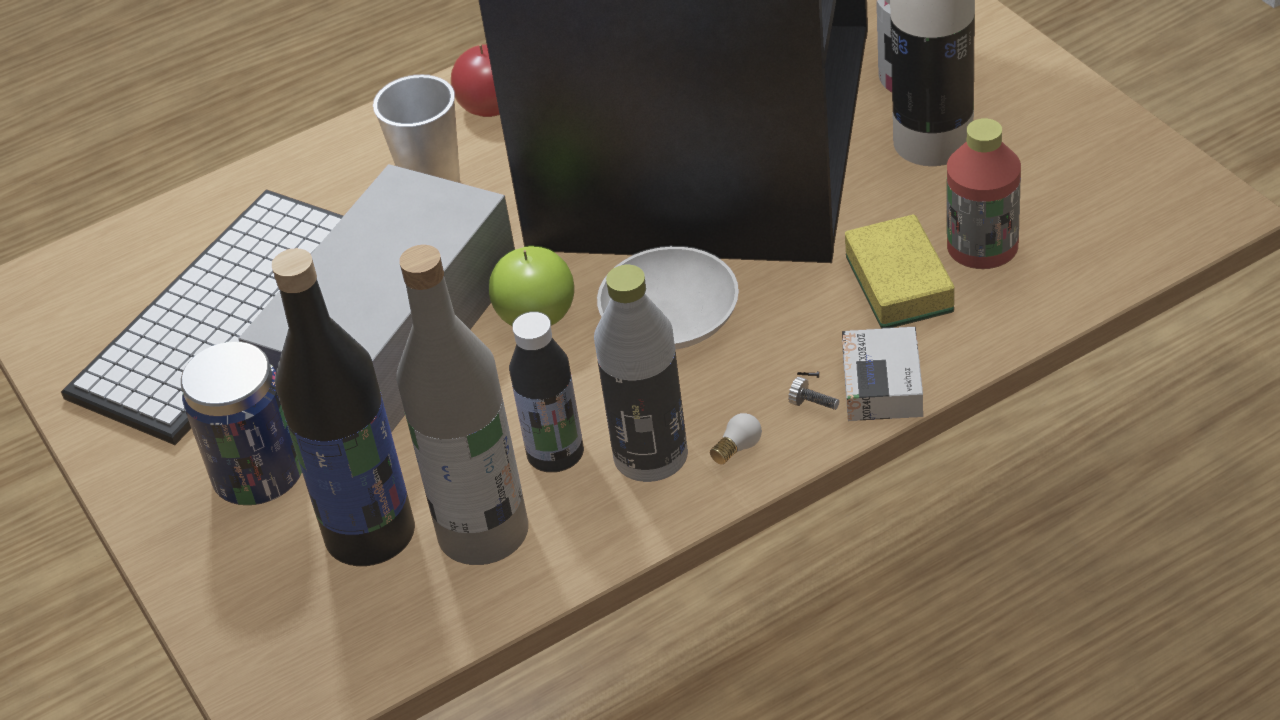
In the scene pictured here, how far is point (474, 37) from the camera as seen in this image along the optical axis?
11.246 ft

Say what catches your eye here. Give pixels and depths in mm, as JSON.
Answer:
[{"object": "bottle", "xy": [338, 425], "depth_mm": 1643}, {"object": "bolt", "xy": [805, 393], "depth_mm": 1825}]

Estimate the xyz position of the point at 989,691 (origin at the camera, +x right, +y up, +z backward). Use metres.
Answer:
(0.395, -0.375, -2.446)

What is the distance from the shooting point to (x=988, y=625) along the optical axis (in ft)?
8.24

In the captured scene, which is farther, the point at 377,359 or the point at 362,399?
the point at 377,359

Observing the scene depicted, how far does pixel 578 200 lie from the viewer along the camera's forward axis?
1.95 m

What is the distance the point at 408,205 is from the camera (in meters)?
1.94

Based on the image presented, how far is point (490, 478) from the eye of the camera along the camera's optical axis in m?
1.68

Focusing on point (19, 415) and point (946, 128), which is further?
point (19, 415)

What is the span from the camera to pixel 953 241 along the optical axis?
1.93 metres

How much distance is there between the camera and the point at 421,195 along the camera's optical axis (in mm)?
1944

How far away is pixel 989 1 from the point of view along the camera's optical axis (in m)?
2.21

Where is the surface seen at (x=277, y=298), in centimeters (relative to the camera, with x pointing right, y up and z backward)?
(-31.2, 5.3, -186.5)

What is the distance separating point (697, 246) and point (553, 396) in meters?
0.29

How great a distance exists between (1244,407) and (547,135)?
3.909 feet

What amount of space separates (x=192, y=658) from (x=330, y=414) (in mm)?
241

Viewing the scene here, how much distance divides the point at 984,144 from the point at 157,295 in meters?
0.77

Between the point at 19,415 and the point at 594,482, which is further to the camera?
the point at 19,415
